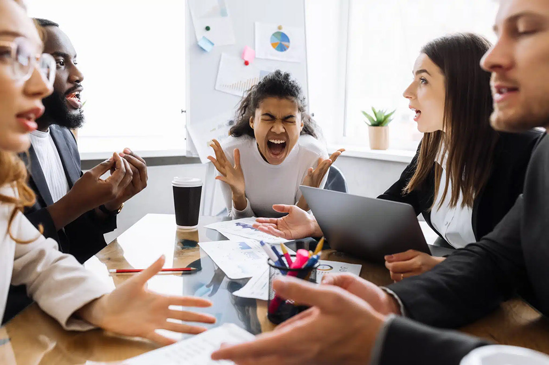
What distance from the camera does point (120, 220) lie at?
2820 millimetres

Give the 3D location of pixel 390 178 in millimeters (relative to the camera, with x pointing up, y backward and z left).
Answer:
(28, -2889, -779)

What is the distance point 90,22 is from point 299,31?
1.34 metres

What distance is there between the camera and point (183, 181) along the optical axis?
135 centimetres

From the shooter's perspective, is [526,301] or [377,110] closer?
[526,301]

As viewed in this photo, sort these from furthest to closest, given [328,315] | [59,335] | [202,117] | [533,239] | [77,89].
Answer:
[202,117]
[77,89]
[533,239]
[59,335]
[328,315]

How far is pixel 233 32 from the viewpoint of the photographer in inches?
106

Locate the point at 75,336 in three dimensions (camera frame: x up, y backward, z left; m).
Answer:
(-0.24, -0.67, 0.31)

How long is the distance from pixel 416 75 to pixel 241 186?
79 cm

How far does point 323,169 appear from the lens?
5.77 feet

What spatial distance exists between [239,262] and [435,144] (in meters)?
0.91

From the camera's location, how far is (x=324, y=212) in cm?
112

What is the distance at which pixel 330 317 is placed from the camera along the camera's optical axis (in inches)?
21.0

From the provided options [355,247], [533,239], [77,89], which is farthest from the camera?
[77,89]

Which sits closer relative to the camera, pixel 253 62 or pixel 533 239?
pixel 533 239

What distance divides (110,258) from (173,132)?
2109 millimetres

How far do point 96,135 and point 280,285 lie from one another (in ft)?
8.69

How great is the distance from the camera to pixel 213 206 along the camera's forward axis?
3.04 metres

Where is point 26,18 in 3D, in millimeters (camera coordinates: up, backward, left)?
(283, -742, 428)

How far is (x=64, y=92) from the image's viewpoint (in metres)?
1.62

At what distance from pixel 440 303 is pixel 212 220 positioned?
96cm

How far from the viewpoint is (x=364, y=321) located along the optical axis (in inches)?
21.1

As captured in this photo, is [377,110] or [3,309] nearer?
[3,309]
